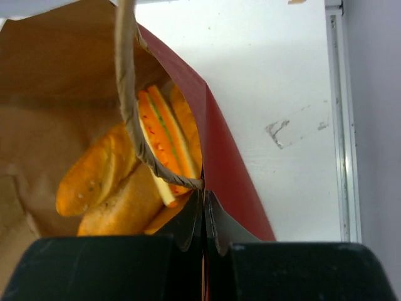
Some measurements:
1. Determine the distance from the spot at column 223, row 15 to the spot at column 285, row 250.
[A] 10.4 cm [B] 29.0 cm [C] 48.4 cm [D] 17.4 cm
[C]
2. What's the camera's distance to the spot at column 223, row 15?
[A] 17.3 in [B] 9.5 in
[A]
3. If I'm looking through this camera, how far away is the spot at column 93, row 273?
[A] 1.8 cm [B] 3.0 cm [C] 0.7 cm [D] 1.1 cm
[B]
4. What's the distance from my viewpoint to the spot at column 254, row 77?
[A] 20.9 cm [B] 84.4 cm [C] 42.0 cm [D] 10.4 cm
[C]
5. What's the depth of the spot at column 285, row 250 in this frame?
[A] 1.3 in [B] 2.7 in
[A]
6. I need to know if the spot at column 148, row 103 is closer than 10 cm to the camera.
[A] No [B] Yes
[A]
